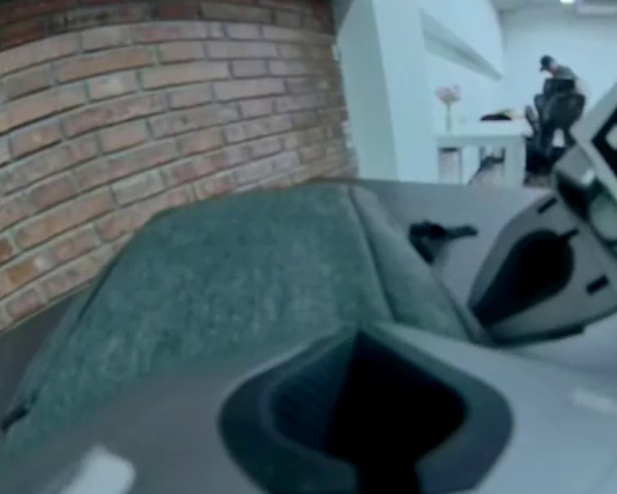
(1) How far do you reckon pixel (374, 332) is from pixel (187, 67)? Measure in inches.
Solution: 26.9 inches
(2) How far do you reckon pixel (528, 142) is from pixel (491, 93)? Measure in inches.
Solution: 56.3 inches
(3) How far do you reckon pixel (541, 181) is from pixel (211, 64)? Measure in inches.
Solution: 110.7 inches
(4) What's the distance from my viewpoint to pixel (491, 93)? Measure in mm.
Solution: 2435 millimeters
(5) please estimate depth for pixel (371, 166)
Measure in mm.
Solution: 920 millimeters
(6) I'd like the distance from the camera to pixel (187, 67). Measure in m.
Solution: 0.479 meters
